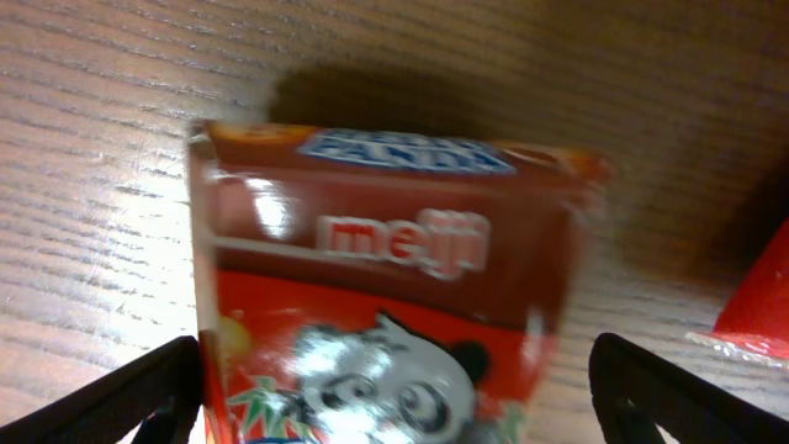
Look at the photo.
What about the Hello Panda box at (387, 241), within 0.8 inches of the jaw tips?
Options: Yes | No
No
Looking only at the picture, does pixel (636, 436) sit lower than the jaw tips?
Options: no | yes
yes
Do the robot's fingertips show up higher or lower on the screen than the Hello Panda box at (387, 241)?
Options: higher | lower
lower
